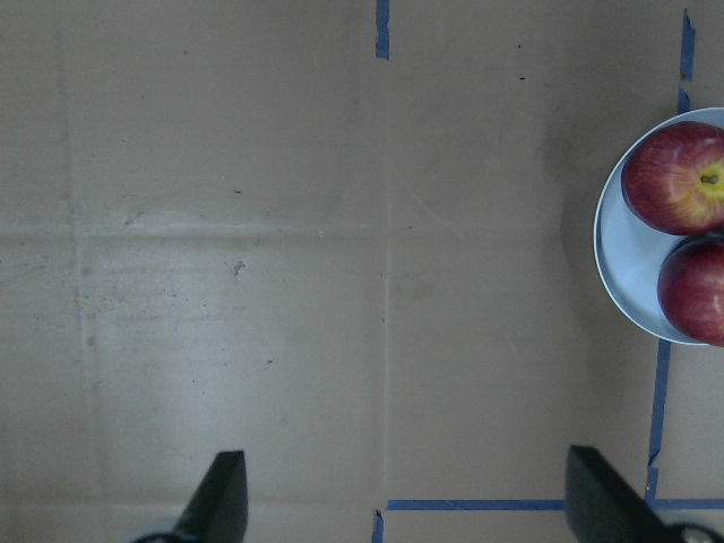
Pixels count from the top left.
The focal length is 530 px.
> In an image editor, if I drag the apple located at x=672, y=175 horizontally until it overlaps the gripper, which direction, left or right, do I drag?
left
> To back away from the plate located at x=631, y=249, should the gripper move toward the right or left side of the image?
left
> The apple gets reached by a sideways scan starting at the image centre if the scan goes which way, right or left?
right
